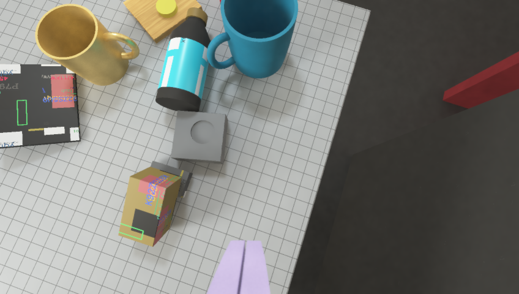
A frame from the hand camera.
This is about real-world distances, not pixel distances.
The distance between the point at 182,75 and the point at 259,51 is 105 millimeters.
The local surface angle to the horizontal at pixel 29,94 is 19°.
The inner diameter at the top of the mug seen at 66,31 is 70 millimeters.
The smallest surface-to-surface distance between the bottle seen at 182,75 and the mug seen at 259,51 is 10 millimeters.
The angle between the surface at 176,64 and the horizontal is 5°.
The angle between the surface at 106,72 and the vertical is 2°.
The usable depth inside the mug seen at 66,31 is 77 millimeters.
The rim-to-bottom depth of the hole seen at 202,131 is 3 millimeters.
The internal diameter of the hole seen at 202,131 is 33 millimeters.
